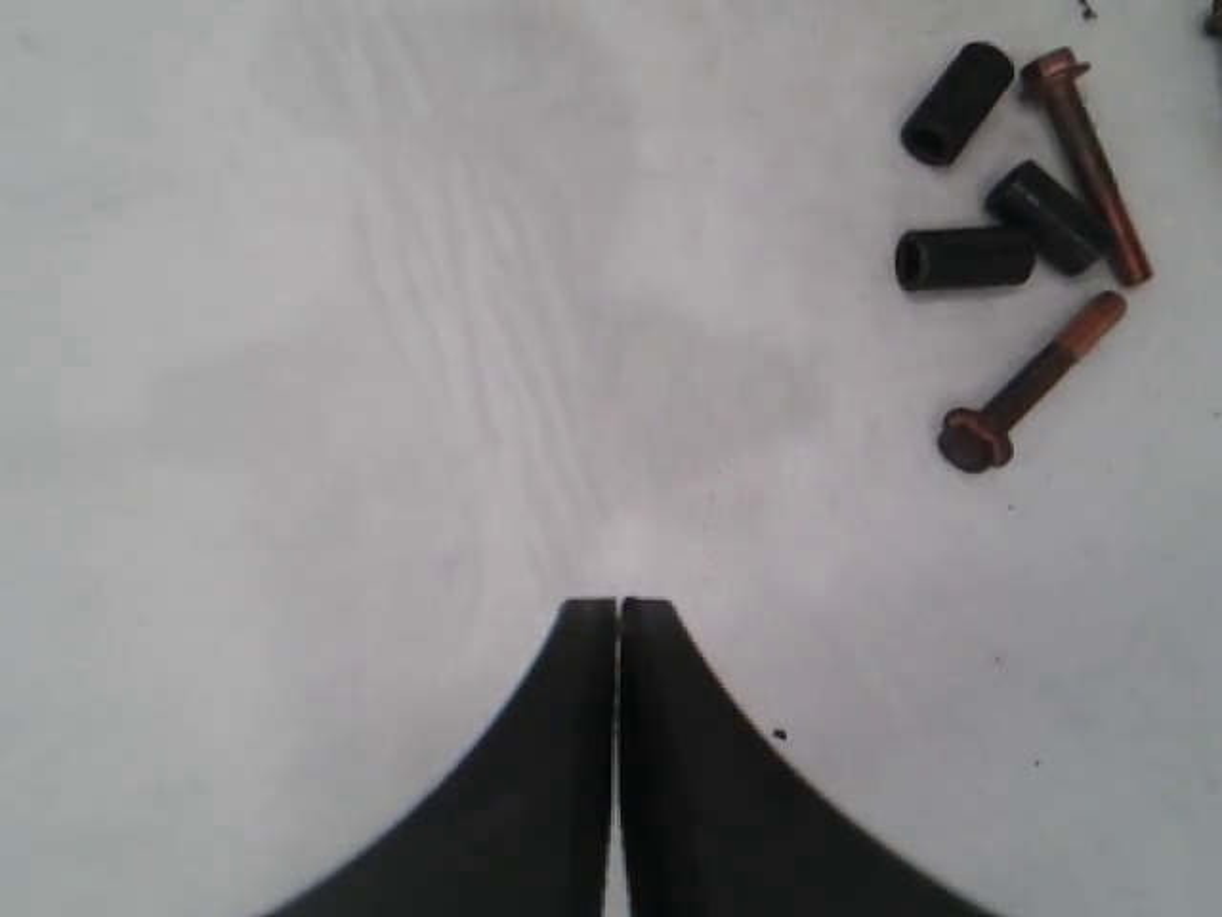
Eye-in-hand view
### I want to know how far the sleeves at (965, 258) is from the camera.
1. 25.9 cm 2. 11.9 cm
1

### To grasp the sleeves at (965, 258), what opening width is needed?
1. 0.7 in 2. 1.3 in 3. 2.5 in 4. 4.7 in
1

